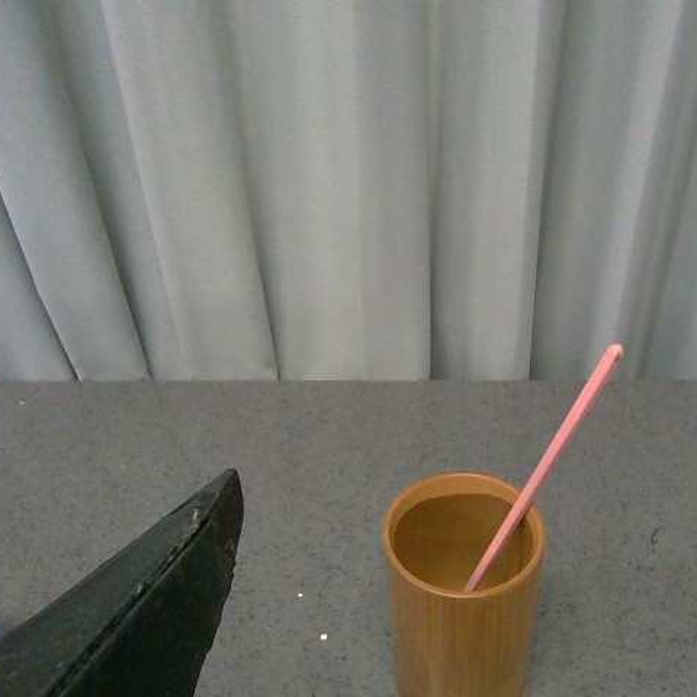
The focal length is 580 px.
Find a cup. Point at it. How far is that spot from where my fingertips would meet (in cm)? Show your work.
Where the fingertips would meet: pixel (467, 485), depth ≈ 10.0 cm
Cup: pixel (461, 642), depth ≈ 27.7 cm
Forward = object depth − fingertip depth = 27.7 − 10.0 = 17.7 cm
Right of the fingertips ≈ 1.1 cm
Down from the fingertips ≈ 11.6 cm
Straight-line distance = √(forward² + right² + down²) = √(17.7² + 1.1² + 11.6²) = 21.2 cm
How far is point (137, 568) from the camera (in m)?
0.074
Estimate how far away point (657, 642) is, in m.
0.370
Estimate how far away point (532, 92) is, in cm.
49.3
